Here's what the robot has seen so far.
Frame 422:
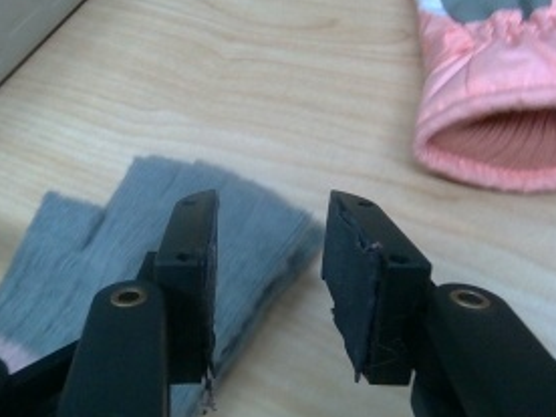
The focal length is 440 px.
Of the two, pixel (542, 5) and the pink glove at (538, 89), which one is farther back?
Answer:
pixel (542, 5)
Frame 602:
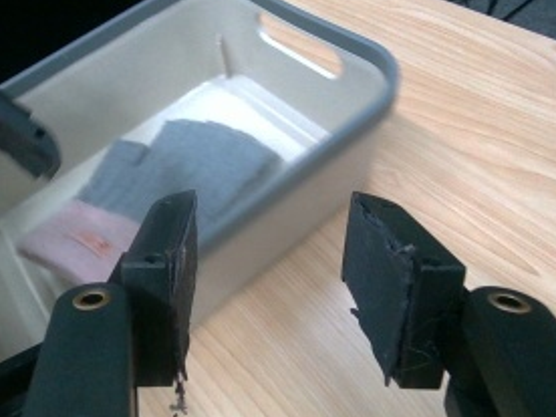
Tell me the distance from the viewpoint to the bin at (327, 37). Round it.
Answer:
27 centimeters
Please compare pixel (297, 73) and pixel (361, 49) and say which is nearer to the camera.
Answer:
pixel (361, 49)
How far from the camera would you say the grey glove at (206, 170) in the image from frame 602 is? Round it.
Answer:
29 centimeters
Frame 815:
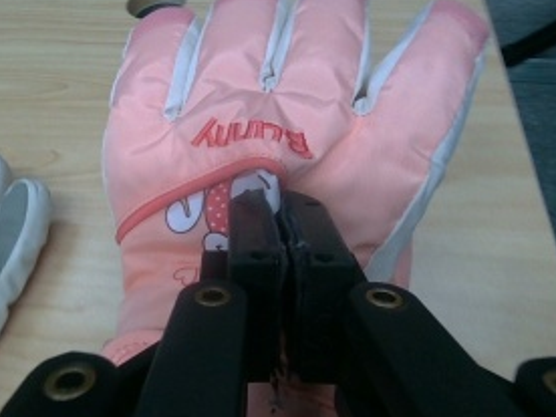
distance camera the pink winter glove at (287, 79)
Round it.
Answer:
12 centimeters
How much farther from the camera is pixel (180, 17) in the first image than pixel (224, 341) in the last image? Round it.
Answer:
22 centimeters
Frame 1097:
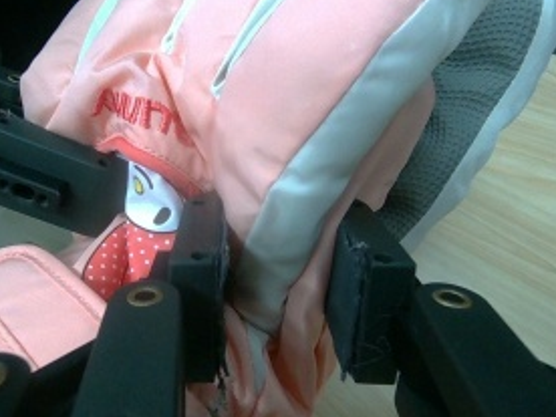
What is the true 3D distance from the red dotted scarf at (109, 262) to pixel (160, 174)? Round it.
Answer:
2 centimeters
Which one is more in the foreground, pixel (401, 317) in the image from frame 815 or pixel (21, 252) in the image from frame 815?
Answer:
pixel (401, 317) in the image from frame 815
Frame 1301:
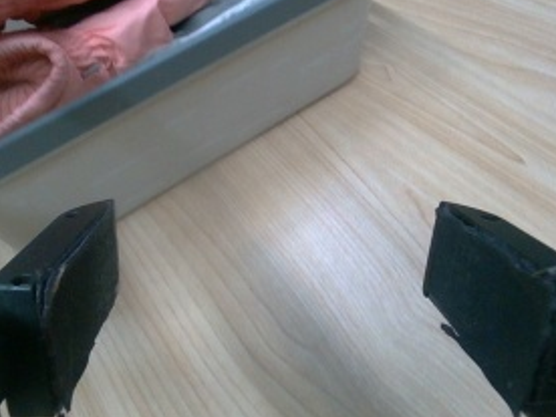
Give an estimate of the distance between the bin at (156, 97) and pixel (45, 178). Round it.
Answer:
6 centimeters
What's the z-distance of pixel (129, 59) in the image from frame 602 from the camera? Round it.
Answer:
32 centimeters
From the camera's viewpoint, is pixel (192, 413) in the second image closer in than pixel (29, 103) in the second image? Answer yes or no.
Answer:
yes
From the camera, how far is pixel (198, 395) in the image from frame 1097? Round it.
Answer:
8 centimeters
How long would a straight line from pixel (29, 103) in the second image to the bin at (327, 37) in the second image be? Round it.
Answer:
21 centimeters
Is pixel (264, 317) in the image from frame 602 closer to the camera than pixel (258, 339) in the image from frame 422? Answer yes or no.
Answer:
no
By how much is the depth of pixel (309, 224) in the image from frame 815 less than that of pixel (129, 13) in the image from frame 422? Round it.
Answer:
20 centimeters
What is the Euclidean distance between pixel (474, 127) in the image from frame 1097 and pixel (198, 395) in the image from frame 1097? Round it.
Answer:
9 centimeters
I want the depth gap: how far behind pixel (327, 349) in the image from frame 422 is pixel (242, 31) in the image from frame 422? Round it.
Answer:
10 centimeters
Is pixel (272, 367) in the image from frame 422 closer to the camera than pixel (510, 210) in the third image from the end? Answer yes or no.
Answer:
yes
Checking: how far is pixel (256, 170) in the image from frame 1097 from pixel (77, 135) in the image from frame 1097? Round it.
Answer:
5 centimeters
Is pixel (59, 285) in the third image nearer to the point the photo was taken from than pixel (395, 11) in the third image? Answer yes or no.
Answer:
yes
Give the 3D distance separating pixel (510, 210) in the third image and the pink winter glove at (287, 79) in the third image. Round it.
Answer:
17 centimeters
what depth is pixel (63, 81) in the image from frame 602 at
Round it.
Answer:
29 centimeters
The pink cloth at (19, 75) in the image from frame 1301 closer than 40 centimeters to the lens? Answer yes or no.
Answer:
yes
